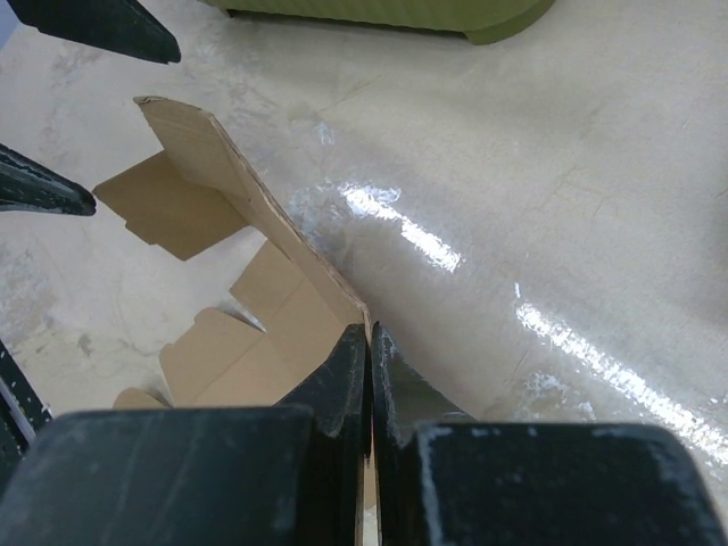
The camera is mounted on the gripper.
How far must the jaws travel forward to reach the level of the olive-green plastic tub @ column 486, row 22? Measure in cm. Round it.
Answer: About 23 cm, forward only.
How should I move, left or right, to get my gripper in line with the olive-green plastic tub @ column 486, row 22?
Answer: From what I can see, right.
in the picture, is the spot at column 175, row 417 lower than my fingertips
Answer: Yes.
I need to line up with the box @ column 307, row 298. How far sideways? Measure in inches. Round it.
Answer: Probably 2 in left.
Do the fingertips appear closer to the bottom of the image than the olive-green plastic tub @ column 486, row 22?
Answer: Yes.
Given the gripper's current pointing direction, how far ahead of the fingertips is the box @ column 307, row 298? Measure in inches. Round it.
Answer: Approx. 5 in.
